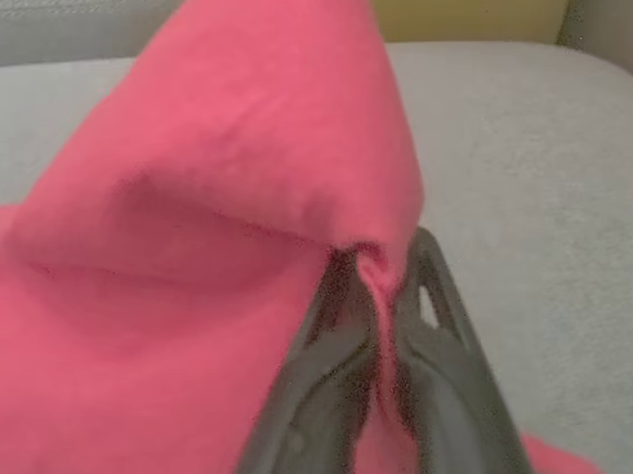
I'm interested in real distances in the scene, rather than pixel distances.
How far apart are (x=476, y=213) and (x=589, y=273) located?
0.193ft

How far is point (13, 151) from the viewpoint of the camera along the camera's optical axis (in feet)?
1.061

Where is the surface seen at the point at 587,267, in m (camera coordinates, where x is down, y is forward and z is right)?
(0.014, 0.282, 0.124)

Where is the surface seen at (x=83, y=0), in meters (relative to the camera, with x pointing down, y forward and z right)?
(-0.196, 0.533, -0.192)

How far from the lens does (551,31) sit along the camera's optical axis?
1.841 ft

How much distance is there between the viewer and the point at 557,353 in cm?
24.8

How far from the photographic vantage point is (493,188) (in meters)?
0.316

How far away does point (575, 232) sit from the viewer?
0.297 meters

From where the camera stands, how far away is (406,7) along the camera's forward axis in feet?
1.642

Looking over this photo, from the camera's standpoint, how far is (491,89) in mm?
391

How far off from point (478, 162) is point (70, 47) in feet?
1.217

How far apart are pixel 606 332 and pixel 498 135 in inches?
5.44

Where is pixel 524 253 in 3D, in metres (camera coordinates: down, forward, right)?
(0.007, 0.285, 0.095)

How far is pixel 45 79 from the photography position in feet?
1.256

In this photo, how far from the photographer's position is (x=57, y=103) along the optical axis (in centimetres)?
36.1
